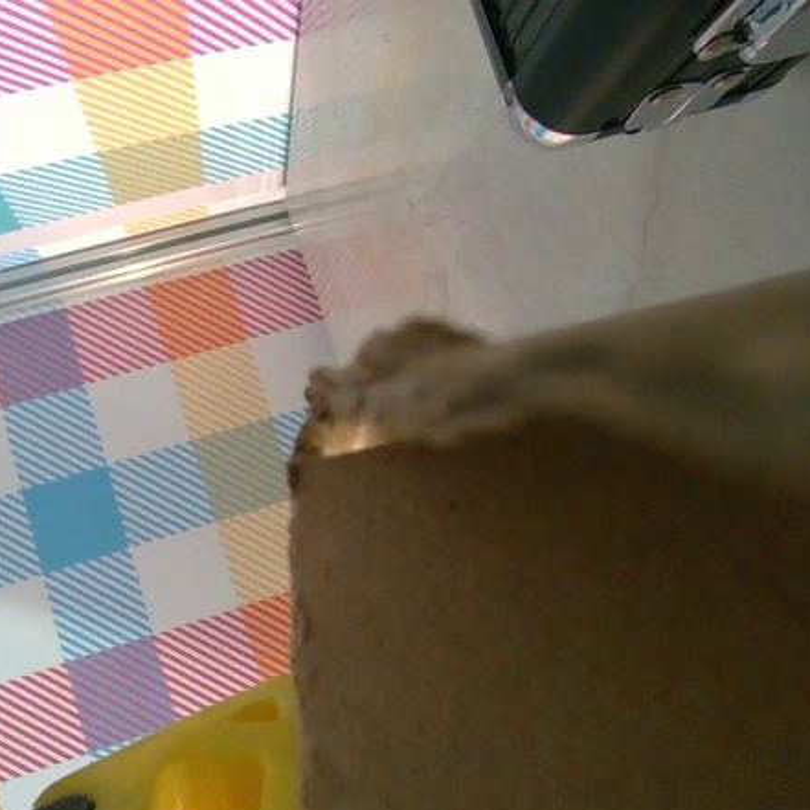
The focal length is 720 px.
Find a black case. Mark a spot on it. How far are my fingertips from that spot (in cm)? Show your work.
Where the fingertips would meet: pixel (320, 715), depth ≈ 9.3 cm
Black case: pixel (577, 63), depth ≈ 12.8 cm
Forward = object depth - fingertip depth = 12.8 - 9.3 = 3.5 cm
Right of the fingertips ≈ 4.6 cm
Down from the fingertips ≈ -10.3 cm
Straight-line distance = √(forward² + right² + down²) = √(3.5² + 4.6² + (-10.3)²) = 11.8 cm
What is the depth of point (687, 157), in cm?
19.5
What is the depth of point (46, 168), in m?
0.598
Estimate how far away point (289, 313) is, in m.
0.776
